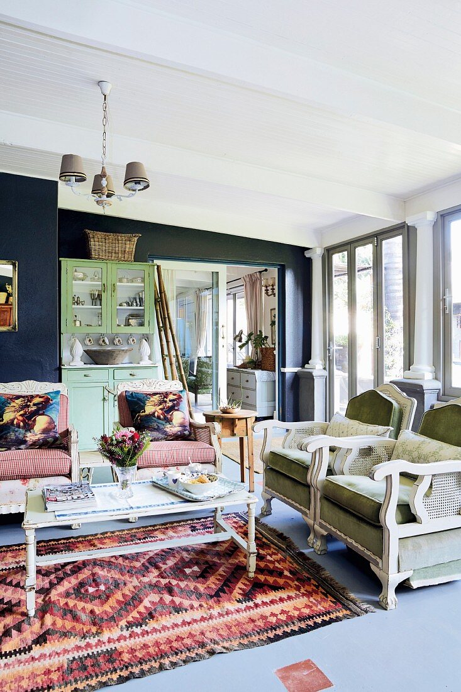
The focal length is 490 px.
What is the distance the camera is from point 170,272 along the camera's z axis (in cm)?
665

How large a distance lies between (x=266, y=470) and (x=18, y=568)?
6.01 feet

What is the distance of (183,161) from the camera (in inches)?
180

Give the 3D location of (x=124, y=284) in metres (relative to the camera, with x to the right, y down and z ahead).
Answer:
(-1.25, -0.73, 5.85)

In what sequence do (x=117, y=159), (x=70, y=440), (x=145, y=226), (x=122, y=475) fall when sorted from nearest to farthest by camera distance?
1. (x=122, y=475)
2. (x=70, y=440)
3. (x=117, y=159)
4. (x=145, y=226)

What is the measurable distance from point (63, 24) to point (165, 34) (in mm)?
543

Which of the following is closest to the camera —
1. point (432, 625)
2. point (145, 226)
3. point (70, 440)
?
point (432, 625)

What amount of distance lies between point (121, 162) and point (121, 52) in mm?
1651

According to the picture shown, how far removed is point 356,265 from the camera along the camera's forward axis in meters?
6.38

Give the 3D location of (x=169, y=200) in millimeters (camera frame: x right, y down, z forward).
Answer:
(-732, -1747, 5922)

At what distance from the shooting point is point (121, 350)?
576 cm

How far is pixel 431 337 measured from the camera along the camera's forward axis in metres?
5.05

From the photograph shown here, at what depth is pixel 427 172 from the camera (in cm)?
470

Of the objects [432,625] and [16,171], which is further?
[16,171]

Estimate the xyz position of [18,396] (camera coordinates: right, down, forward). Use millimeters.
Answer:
(-1694, 405, 3945)

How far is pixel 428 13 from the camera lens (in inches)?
101

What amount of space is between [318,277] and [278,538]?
4.52m

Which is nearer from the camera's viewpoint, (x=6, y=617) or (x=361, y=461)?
(x=6, y=617)

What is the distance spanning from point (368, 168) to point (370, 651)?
13.2 feet

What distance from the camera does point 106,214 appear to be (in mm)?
6000

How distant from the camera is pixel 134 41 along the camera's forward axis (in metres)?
2.69

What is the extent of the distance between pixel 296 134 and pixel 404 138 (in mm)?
881
